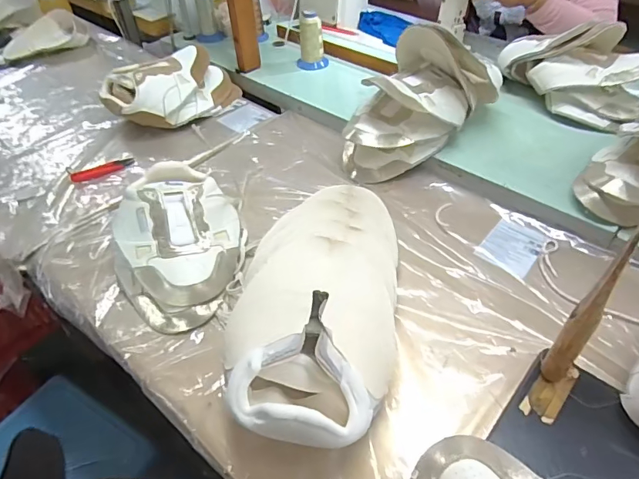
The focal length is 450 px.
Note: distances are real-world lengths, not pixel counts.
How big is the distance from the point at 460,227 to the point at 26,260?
626 mm

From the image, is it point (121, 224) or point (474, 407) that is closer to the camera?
point (474, 407)

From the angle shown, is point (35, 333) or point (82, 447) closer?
point (82, 447)

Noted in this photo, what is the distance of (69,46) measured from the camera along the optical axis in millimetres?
1146

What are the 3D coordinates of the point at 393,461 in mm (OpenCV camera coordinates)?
(73, 217, 433)

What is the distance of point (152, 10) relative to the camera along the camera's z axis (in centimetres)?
119.3

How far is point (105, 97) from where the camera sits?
822 mm

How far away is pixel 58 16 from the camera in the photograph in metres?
1.201

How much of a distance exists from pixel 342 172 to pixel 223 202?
0.730ft

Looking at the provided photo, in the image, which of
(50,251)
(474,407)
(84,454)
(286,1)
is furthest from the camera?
(286,1)

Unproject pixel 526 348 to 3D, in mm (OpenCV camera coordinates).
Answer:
(241, 127, 510)

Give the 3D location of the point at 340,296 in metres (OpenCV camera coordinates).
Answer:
(0.023, 0.061, 0.478)

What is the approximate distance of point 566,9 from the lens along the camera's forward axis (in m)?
0.936

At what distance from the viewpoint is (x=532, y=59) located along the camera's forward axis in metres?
0.802

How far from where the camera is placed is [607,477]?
0.390 m

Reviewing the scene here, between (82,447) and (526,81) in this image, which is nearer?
(82,447)

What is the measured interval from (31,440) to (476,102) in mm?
773

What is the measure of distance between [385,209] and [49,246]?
0.495 meters

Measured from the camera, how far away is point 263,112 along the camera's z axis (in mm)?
902

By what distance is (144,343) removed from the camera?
0.556 meters

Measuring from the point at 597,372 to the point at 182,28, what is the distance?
1.131 m

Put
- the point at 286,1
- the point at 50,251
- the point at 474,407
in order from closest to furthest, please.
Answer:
1. the point at 474,407
2. the point at 50,251
3. the point at 286,1

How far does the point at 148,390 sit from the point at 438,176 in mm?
519
